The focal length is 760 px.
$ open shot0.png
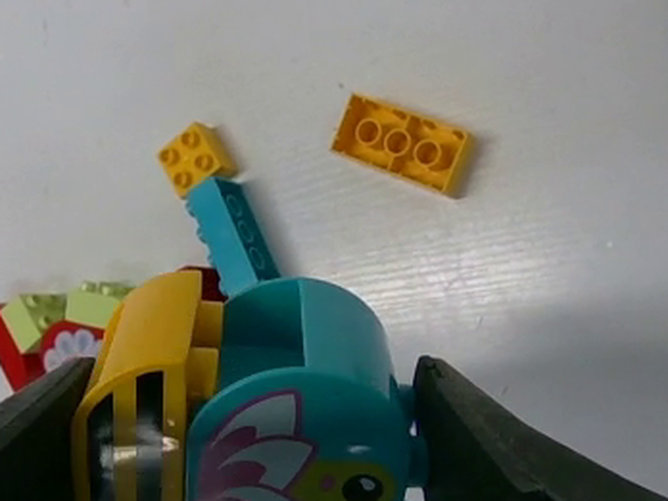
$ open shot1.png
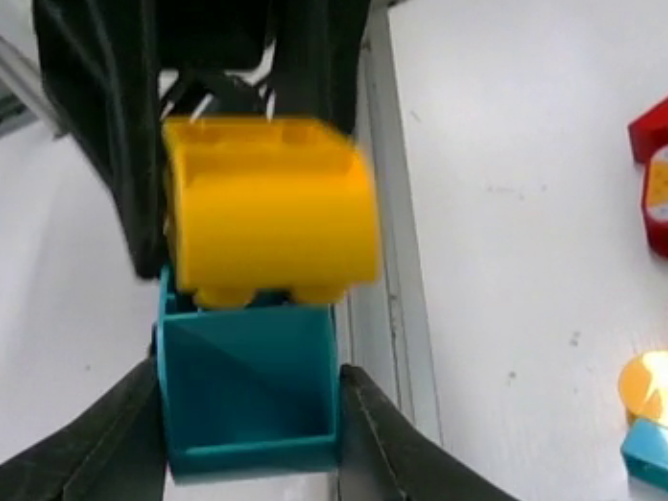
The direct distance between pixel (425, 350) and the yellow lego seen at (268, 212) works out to 36.6 centimeters.
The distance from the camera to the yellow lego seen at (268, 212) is 11.7 centimeters.
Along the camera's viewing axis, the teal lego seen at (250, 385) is 13.6 centimeters out.
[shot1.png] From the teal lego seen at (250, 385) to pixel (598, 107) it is 45.5 centimeters.
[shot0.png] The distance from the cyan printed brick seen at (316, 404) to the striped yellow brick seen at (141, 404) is 3.1 centimeters.
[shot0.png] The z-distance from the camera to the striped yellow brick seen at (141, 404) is 12.6 centimeters.
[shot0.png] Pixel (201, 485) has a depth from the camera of 12.6 centimeters.
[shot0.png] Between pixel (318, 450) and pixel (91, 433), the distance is 3.9 centimeters.
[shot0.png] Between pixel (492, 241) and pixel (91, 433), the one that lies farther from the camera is pixel (492, 241).
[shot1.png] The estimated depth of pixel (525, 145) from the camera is 53.6 centimeters.
